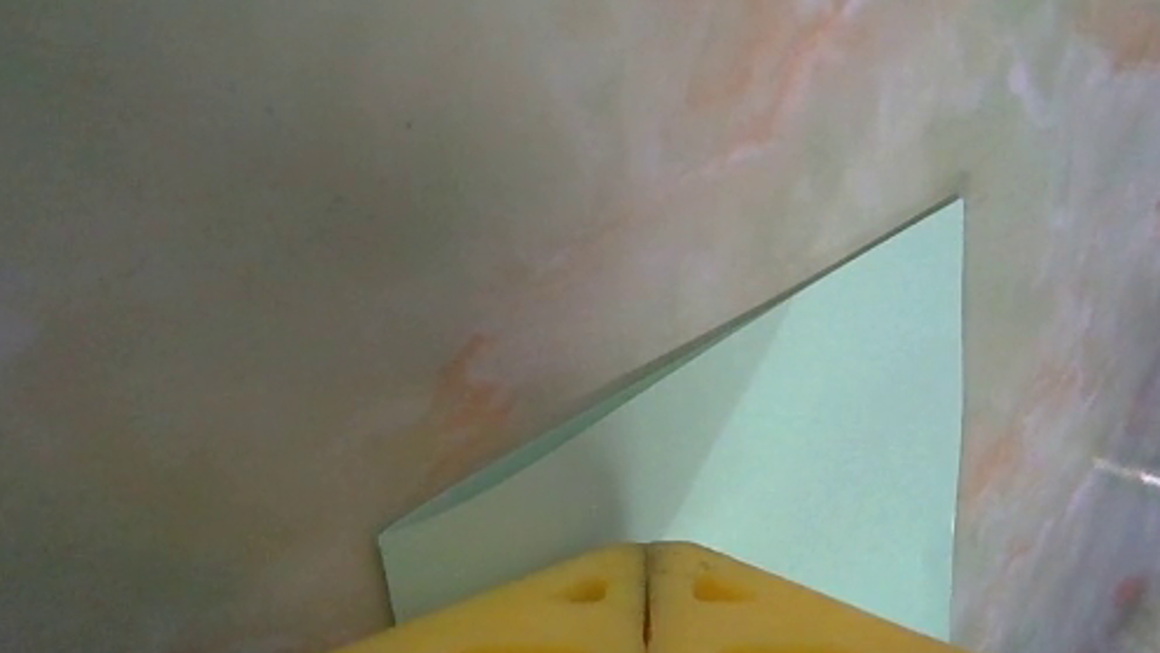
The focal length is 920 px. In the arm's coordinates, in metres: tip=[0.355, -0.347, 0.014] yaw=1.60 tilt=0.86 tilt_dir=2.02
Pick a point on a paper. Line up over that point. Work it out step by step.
Paper: at (793, 448)
Where the gripper would land: (637, 525)
Offset right in the image ≈ 0.027 m
Offset up in the image ≈ 0.000 m
Image right, in the arm's axes = (cos(yaw), sin(yaw)) = (cos(1.60), sin(1.60)) = (-0.029, 1.000)
Image up, in the arm's axes = (-sin(yaw), cos(yaw)) = (-1.000, -0.029)
Move = offset right × image right + offset up × image up = 0.027 × (-0.029, 1.000) + 0.000 × (-1.000, -0.029) = (-0.001, 0.027) m
Goal = tip + move = (0.355, -0.347) + (-0.001, 0.027) = (0.354, -0.320) m
Length of the move = √((-0.001)² + 0.027²) = 0.027 m
Lined up already (within 0.02 m)? 0.027 ≥ 0.02, so no
